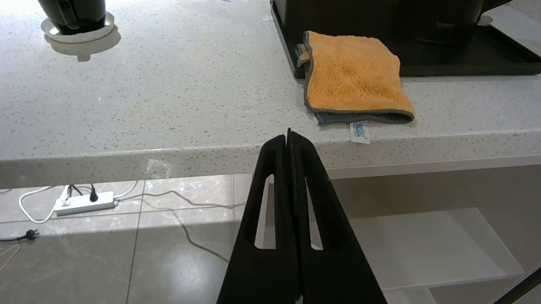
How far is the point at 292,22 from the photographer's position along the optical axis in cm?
45.7

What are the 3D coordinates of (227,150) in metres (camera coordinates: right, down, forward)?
(-0.040, -0.001, 0.303)

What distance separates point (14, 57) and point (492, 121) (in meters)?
0.53

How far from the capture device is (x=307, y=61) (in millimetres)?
380

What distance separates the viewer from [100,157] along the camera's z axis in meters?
0.28

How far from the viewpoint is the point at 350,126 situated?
1.110 ft

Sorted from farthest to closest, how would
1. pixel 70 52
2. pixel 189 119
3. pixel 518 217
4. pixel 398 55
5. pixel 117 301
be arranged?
pixel 117 301
pixel 518 217
pixel 398 55
pixel 70 52
pixel 189 119

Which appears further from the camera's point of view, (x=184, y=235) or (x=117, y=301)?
(x=184, y=235)

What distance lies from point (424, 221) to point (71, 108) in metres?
0.70

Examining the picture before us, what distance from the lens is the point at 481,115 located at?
378mm

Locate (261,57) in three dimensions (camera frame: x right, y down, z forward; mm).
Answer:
(-12, -113, 401)

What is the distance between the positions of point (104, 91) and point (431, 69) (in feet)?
1.26

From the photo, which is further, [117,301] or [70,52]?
[117,301]

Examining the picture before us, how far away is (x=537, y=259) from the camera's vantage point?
64.4 cm

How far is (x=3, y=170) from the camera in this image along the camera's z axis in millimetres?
276

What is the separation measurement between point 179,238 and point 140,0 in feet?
2.88

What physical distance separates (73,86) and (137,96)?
0.07 meters

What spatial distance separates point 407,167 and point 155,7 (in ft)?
1.32

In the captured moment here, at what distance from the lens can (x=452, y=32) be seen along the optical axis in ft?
1.64

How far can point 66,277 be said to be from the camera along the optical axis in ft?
3.40

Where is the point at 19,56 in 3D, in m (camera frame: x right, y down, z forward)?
(-0.281, -0.106, 0.361)

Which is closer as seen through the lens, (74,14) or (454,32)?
(74,14)

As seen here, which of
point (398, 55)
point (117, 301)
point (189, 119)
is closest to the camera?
point (189, 119)
